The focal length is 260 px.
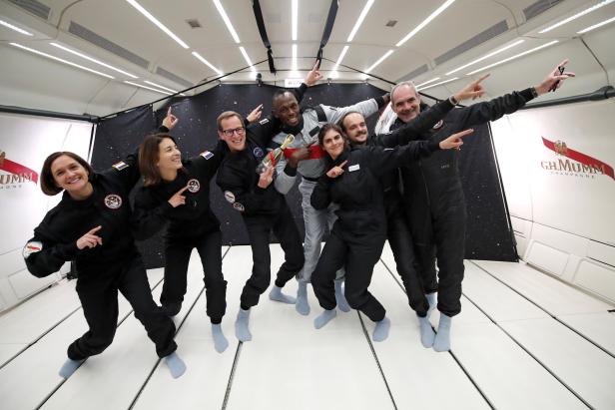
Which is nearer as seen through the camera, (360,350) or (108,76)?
(360,350)

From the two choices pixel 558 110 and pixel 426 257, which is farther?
pixel 558 110

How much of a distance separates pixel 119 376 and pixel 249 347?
1026 millimetres

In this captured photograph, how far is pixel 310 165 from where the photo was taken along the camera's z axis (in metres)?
2.58

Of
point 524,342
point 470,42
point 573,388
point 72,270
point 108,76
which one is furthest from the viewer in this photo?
point 72,270

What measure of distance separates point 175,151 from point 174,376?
5.83ft

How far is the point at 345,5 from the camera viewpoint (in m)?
2.42

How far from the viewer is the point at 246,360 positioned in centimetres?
219

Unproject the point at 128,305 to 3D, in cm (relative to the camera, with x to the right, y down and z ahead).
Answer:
(-209, 117, 304)

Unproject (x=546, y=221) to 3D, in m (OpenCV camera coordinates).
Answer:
(3.10, 0.22, 3.38)

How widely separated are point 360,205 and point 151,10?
8.01ft

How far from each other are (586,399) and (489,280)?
1.58 m

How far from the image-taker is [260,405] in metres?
1.81

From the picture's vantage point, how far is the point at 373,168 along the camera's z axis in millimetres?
2070

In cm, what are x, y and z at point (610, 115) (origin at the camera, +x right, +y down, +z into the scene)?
(297, -88, 255)

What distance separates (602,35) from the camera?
2.17 meters

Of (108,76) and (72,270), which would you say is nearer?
(108,76)

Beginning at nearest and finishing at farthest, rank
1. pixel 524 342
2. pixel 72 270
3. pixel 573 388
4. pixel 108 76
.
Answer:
1. pixel 573 388
2. pixel 524 342
3. pixel 108 76
4. pixel 72 270

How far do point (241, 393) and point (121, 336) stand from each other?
1.48m

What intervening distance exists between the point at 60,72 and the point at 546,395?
5.19m

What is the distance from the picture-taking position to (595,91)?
2.49m

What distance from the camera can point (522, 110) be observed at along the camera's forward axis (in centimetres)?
334

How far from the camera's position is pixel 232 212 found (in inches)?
182
